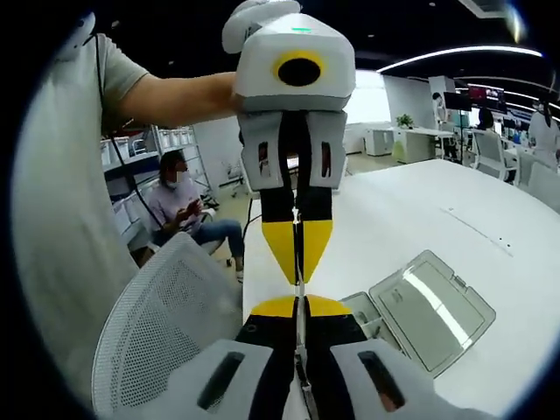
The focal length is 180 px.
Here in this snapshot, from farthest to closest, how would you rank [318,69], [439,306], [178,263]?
[178,263]
[439,306]
[318,69]

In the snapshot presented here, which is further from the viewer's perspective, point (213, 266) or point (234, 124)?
point (234, 124)

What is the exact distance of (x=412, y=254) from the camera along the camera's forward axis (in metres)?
0.322

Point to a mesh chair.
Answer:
(162, 324)

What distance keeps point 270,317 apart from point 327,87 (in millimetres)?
129

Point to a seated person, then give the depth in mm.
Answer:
(179, 201), 1149 mm

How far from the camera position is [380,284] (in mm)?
232

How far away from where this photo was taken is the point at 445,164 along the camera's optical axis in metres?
0.804

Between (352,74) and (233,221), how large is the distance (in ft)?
4.367

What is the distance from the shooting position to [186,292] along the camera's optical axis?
237 millimetres

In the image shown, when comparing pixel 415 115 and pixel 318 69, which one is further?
pixel 415 115

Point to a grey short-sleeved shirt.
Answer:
(52, 227)

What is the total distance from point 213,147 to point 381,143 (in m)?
3.978

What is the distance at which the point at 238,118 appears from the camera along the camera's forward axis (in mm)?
120

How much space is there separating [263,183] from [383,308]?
22.3 centimetres

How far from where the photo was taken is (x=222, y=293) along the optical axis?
30.1 centimetres

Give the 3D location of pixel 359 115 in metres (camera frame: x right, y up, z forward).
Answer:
(1.664, 2.464, 4.011)

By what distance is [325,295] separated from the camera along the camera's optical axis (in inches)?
11.61

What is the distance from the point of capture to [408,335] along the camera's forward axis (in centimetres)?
15.6

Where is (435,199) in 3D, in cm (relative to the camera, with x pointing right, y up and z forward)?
(47.9, 4.8, 48.9)
